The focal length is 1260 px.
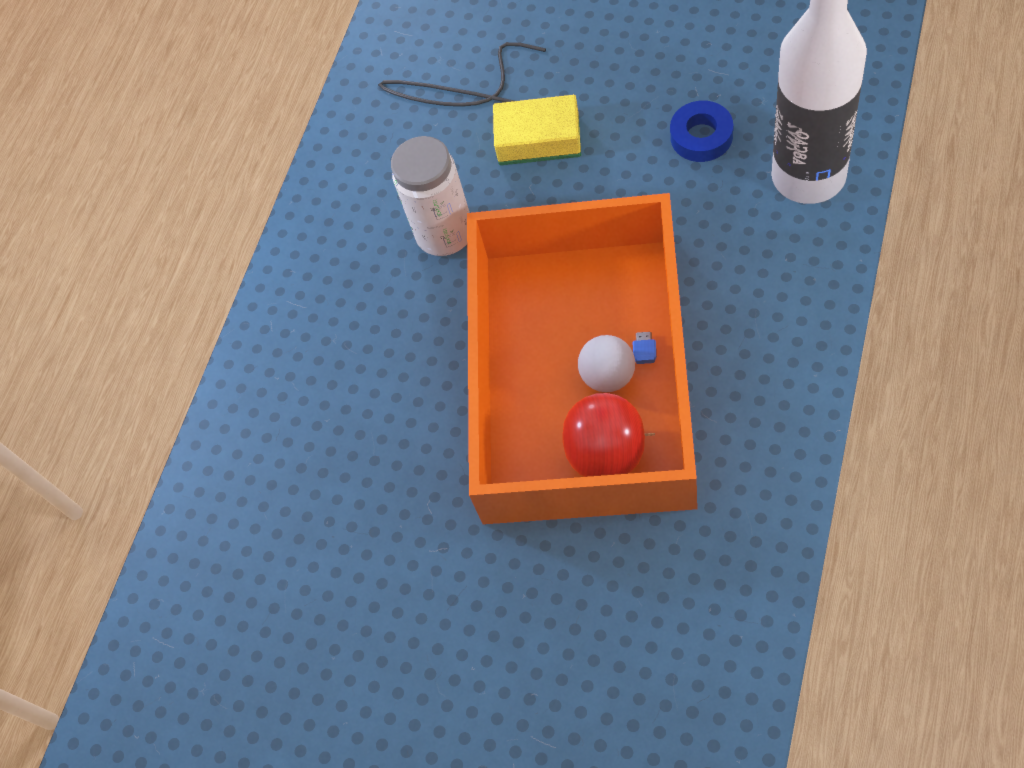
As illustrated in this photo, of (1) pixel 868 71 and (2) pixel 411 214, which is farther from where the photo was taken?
(1) pixel 868 71

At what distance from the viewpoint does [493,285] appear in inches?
50.95

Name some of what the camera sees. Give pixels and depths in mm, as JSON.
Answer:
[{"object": "ball", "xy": [606, 363], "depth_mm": 1178}]

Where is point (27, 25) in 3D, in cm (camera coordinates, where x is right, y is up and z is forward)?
(-111.4, 82.4, 290.0)

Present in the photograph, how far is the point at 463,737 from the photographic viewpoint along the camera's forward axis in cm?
109.7

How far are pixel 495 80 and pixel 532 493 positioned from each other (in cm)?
53.3

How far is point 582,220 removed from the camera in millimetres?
1250

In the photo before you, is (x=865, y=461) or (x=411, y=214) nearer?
(x=411, y=214)

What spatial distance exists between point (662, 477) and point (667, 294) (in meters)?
0.237

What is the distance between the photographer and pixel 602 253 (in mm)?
1293

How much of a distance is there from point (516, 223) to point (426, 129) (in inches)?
8.52

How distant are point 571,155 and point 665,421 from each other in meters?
0.329

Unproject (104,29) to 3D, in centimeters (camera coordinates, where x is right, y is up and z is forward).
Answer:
(-92.4, 80.4, 286.0)

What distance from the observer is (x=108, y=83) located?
2785mm

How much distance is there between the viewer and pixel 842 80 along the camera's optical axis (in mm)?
1121

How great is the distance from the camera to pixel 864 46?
1.129 metres

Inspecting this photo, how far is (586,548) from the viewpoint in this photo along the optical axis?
115.8 cm

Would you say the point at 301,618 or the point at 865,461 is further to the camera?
the point at 865,461
